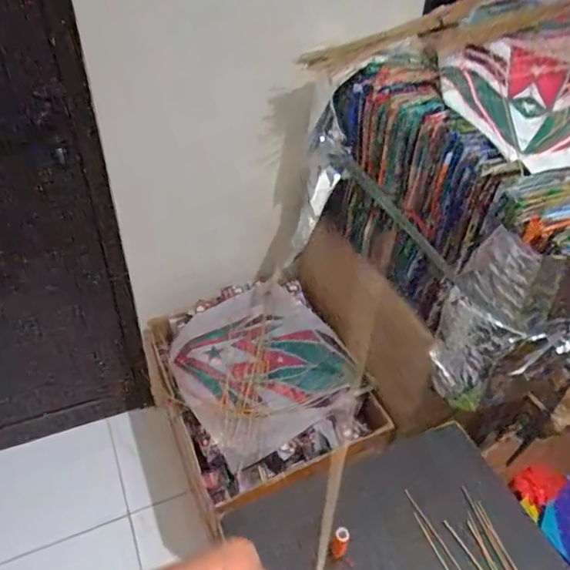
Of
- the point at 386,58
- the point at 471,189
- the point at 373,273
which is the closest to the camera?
the point at 471,189

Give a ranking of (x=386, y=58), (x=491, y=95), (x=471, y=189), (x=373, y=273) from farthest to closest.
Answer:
(x=373, y=273)
(x=386, y=58)
(x=491, y=95)
(x=471, y=189)

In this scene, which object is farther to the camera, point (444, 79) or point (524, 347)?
point (444, 79)

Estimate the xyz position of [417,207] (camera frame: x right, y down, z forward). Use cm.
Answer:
(24.6, -14.3, 94.2)

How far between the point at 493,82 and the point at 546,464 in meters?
0.99

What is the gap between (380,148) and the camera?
974 mm

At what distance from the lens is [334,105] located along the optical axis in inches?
40.99

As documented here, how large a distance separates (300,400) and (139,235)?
70.6 cm

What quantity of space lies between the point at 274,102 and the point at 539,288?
708 millimetres

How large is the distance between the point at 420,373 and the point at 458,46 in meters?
0.68

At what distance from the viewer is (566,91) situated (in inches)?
34.04

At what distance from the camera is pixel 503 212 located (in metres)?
0.72

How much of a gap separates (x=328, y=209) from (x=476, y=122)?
389 mm

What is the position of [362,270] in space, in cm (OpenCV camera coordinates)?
(17.3, -3.2, 113.6)

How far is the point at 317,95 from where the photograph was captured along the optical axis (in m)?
1.04

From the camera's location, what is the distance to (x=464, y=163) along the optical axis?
0.78 meters

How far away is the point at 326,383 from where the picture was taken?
1.17 meters

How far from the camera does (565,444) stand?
1.35 metres

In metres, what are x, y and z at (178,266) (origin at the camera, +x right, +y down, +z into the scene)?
(-0.334, -0.057, 1.591)

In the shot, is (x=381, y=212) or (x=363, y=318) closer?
(x=381, y=212)

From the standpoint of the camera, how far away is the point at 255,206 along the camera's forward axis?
1419 mm

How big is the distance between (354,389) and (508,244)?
22.24 inches
